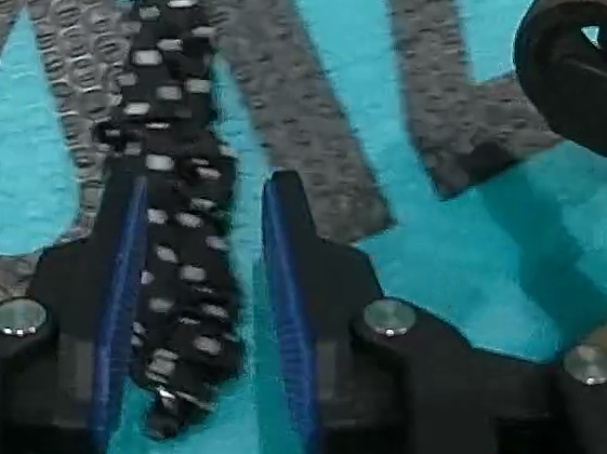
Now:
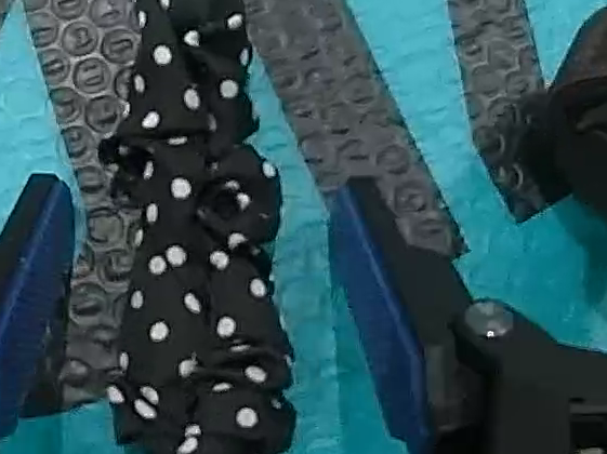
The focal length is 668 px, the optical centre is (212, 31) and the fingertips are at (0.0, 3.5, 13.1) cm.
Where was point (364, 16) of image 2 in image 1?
[315, 25]
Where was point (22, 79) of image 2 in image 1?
[28, 76]
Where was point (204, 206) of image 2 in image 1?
[177, 178]
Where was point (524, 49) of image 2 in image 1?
[456, 53]
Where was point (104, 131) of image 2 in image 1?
[95, 118]
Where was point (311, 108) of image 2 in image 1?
[265, 102]
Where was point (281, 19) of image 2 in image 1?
[244, 28]
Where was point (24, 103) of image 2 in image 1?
[29, 95]
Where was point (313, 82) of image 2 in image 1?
[268, 81]
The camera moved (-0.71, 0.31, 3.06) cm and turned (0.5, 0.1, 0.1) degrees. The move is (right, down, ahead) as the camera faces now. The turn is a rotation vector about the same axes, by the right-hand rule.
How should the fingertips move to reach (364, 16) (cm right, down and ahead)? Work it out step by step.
Same point in image 1: (315, 25)
Lens distortion: small
Corrected for the turn = (315, 25) rotated by (-0.5, -0.1, -0.1) degrees = (314, 31)
Disparity in x = 314 − 364 = -50 px
Pixels from centre = 314 − 212 = 102 px
Depth = (focal length × move right − pixels from centre × move ahead) ÷ disparity = (668 × (-0.71) − 102 × 3.06) ÷ (-50) = (-474.28 − 312.12) ÷ (-50) = -786.4 ÷ (-50) = 15.7 cm
Right of the camera = (x − centre x) × depth ÷ focal length = (364 − 212) × 15.7 ÷ 668 = 3.6 cm
Down from the camera = (y − centre y) × depth ÷ focal length = (16 − 31) × 15.7 ÷ 668 = -0.4 cm
Offset = (right, down, depth) − fingertips = (3.6, -0.4, 15.7) − (0.0, 3.5, 13.1) = (3.6, -3.9, 2.6) cm
Would closing now pinch that exact spot? no
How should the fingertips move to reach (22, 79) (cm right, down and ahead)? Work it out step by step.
Same point in image 1: (28, 76)
Lens distortion: small
Corrected for the turn = (28, 76) rotated by (-0.5, -0.1, -0.1) degrees = (27, 82)
Disparity in x = 27 − 22 = 5 px, too small to triangulate
Depth ≈ 14.1 cm
Right of the camera = (x − centre x) × depth ÷ focal length = (22 − 212) × 14.1 ÷ 668 = -4.0 cm
Down from the camera = (y − centre y) × depth ÷ focal length = (79 − 31) × 14.1 ÷ 668 = 1.0 cm
Offset = (right, down, depth) − fingertips = (-4.0, 1.0, 14.1) − (0.0, 3.5, 13.1) = (-4.0, -2.5, 1.0) cm
Would closing now pinch that exact spot? no
